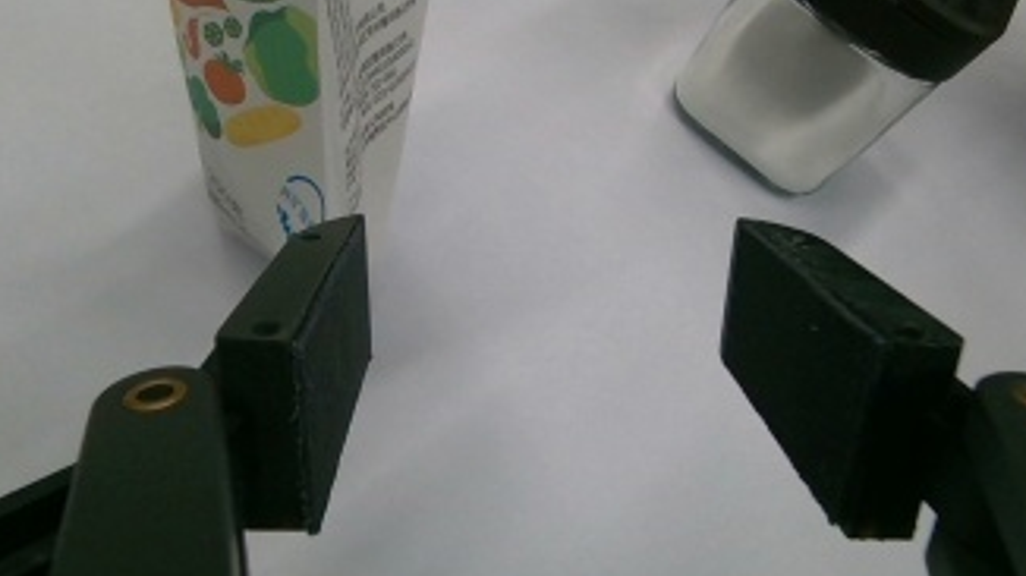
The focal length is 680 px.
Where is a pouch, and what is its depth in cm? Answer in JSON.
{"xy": [297, 48], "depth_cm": 13.1}
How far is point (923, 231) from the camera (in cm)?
28.3
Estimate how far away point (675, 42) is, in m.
0.305
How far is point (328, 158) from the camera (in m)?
0.143
